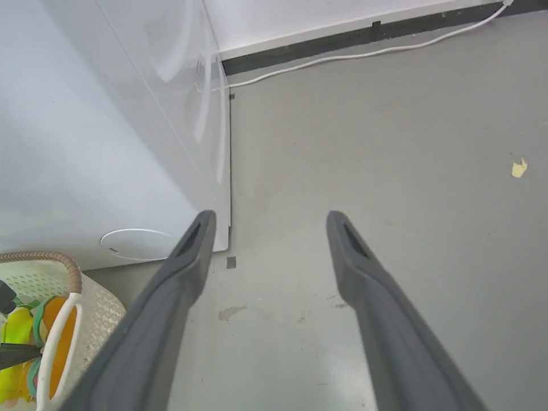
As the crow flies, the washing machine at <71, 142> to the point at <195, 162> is 153mm.
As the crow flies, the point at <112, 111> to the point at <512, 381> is 510mm.
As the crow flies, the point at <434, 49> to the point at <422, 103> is 189mm.
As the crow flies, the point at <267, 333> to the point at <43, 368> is 266mm.
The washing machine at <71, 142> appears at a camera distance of 230mm.
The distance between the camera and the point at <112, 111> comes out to 209mm.
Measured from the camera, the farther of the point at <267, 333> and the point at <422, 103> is the point at <422, 103>.
